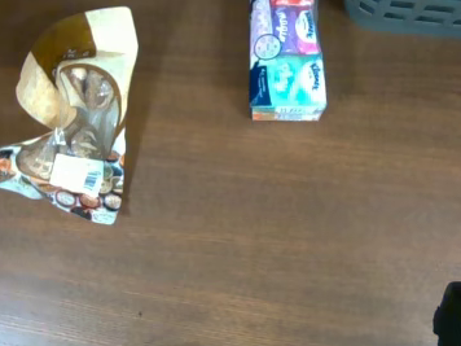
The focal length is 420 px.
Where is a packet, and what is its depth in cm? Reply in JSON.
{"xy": [62, 167], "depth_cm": 40.5}
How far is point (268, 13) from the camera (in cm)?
41.4
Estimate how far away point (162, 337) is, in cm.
41.0
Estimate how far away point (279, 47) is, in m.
0.405
